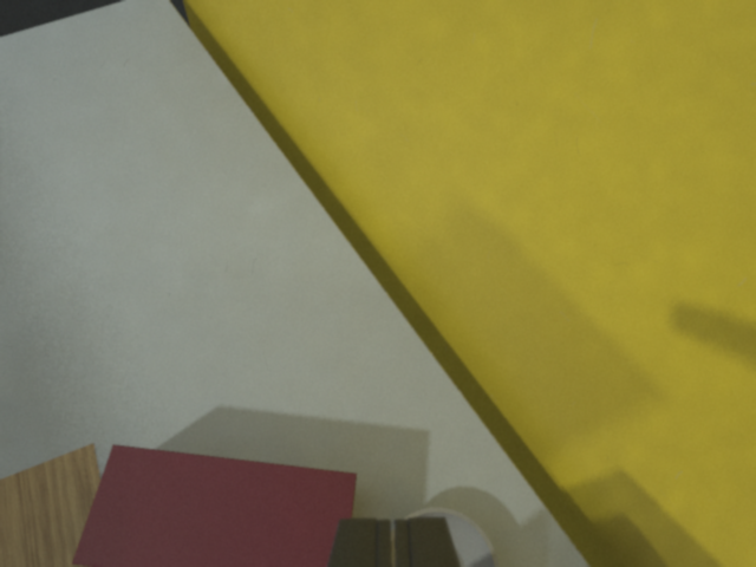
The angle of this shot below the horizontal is 61°.
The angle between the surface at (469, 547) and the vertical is 47°.
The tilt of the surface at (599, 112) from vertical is 0°.
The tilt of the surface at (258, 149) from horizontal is 0°.
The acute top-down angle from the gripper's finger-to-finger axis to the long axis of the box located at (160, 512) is 7°.
